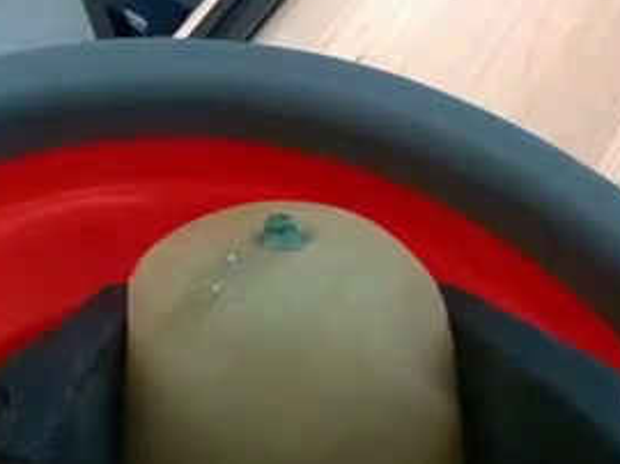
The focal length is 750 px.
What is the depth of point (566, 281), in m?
0.108
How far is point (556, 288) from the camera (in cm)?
11.0
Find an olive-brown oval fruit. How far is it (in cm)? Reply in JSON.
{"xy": [290, 368], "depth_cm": 8.2}
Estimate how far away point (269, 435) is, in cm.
8.2
